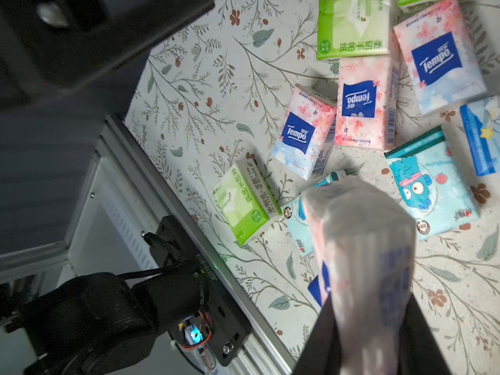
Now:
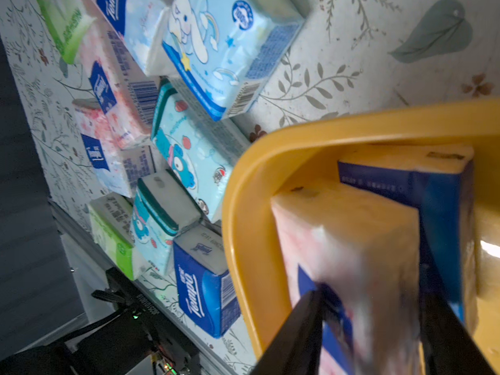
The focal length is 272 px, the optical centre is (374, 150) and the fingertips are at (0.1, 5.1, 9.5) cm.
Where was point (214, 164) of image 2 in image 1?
[462, 204]
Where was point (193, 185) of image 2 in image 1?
[424, 209]
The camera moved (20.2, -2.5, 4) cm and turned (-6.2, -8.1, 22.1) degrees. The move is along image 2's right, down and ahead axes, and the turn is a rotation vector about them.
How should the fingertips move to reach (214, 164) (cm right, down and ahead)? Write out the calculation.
Match in image 1: (462, 204)
Lens distortion: small
Without the rotation = (462, 204) rotated by (6.2, 8.1, -22.1) degrees = (514, 131)
Shift in x = 514 - 214 = 300 px
Pixels from centre = 514 - 374 = 140 px
Depth = (focal length · move right - pixels from centre · move ahead) / shift = (272 · 20.2 - 140 · 4) / 300 = (5494.4 - 560) / 300 = 4934.4 / 300 = 16.4 cm
Right of the camera = (x - centre x) · depth / focal length = (214 - 374) · 16.4 / 272 = -9.6 cm
Down from the camera = (y - centre y) · depth / focal length = (164 - 150) · 16.4 / 272 = 0.8 cm
Offset = (right, down, depth) - fingertips = (-9.6, 0.8, 16.4) - (0.1, 5.1, 9.5) = (-9.7, -4.3, 6.9) cm
Would the fingertips close on that exact spot? no
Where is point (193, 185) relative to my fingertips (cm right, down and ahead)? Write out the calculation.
Match in image 1: (424, 209)
Lens distortion: small
Without the rotation = (424, 209) rotated by (6.2, 8.1, -22.1) degrees = (477, 150)
Shift in x = 477 - 193 = 284 px
Pixels from centre = 477 - 374 = 103 px
Depth = (focal length · move right - pixels from centre · move ahead) / shift = (272 · 20.2 - 103 · 4) / 284 = (5494.4 - 412) / 284 = 5082.4 / 284 = 17.9 cm
Right of the camera = (x - centre x) · depth / focal length = (193 - 374) · 17.9 / 272 = -11.9 cm
Down from the camera = (y - centre y) · depth / focal length = (185 - 150) · 17.9 / 272 = 2.3 cm
Offset = (right, down, depth) - fingertips = (-11.9, 2.3, 17.9) - (0.1, 5.1, 9.5) = (-12.0, -2.8, 8.4) cm
Would the fingertips close on that exact spot? no
